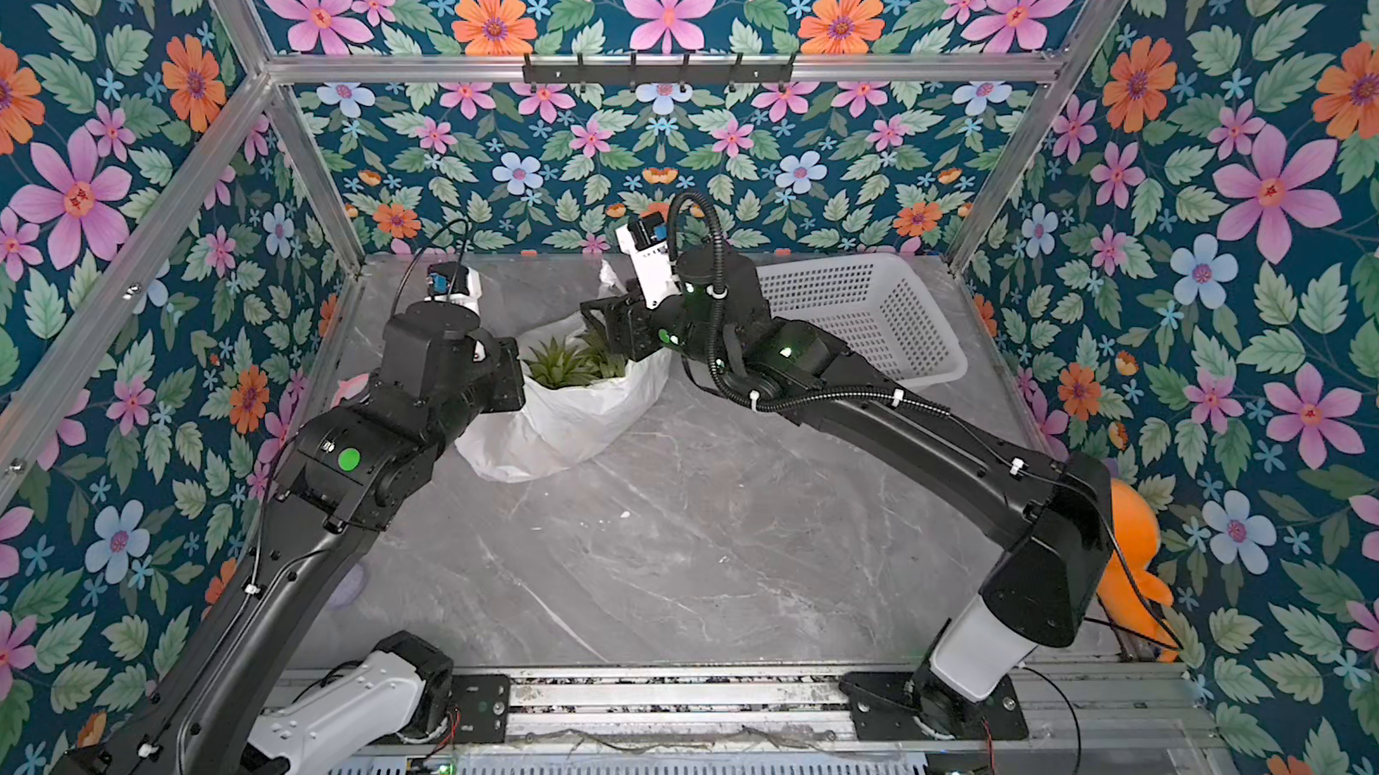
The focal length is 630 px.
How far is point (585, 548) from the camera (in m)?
0.878
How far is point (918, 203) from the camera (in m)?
1.172
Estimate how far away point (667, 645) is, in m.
0.802
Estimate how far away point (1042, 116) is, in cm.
99.1
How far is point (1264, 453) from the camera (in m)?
0.685
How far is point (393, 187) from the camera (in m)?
1.140
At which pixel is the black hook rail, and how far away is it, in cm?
(579, 71), 93.9 cm
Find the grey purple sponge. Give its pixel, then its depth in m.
(352, 586), 0.822 m
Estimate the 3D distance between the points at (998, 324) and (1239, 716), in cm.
62.1
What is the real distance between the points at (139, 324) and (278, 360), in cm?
30.1
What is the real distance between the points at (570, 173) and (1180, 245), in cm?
86.9
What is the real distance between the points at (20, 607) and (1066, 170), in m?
1.401
